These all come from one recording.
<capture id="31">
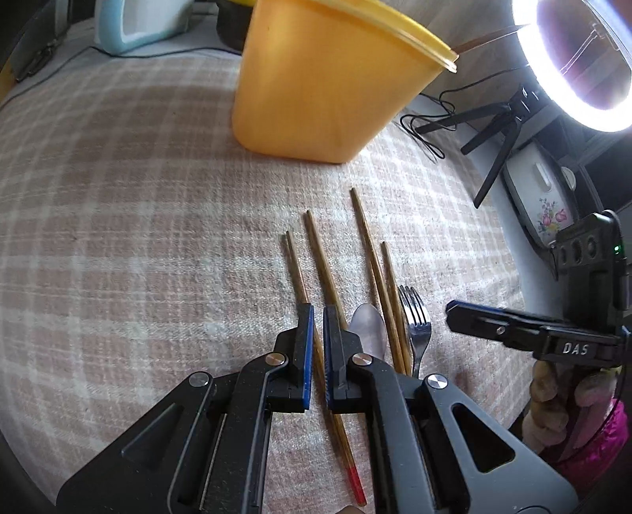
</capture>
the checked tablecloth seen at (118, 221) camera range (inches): 4.7
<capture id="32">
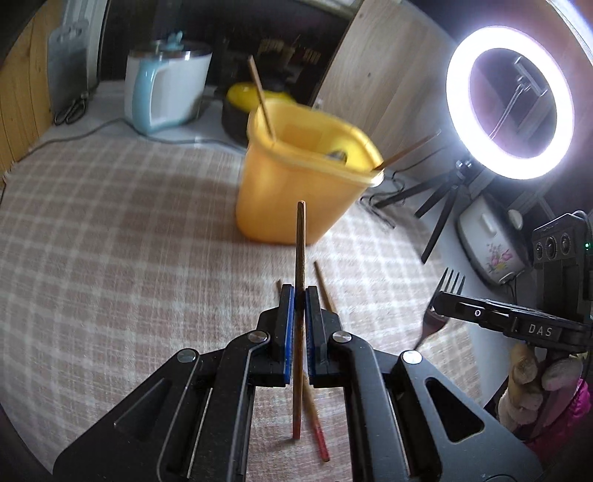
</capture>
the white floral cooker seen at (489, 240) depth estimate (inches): 16.9
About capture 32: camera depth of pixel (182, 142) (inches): 13.3
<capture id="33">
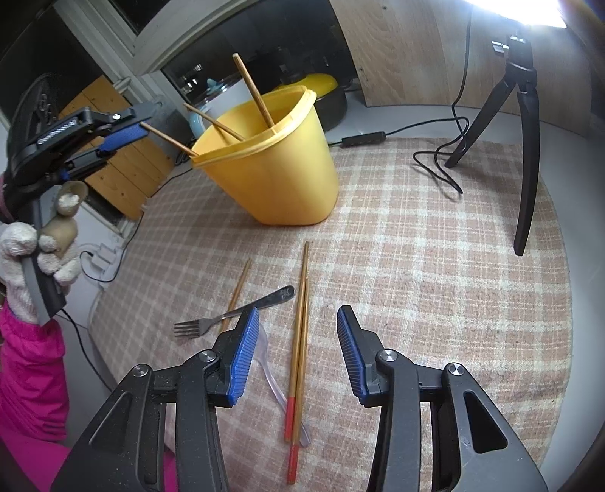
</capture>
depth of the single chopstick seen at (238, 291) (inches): 11.1
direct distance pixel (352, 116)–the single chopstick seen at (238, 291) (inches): 14.8
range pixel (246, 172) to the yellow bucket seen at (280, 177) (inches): 1.3
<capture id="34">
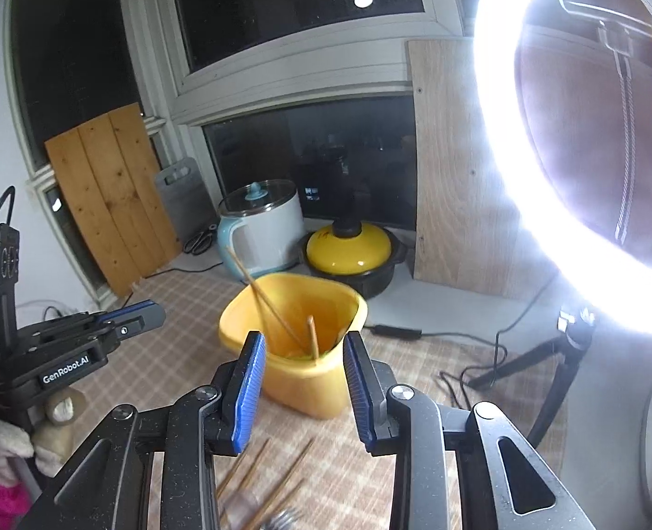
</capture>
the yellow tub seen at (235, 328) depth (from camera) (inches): 11.8
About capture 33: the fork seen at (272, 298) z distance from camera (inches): 10.2
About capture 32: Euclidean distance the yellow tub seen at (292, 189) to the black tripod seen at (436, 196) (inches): 13.6
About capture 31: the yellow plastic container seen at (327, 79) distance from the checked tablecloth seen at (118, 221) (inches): 6.2
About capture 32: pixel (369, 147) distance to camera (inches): 9.9
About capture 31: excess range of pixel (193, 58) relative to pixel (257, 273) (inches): 2.0
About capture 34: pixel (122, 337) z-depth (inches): 6.2
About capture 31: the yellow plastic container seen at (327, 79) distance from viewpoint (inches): 4.6
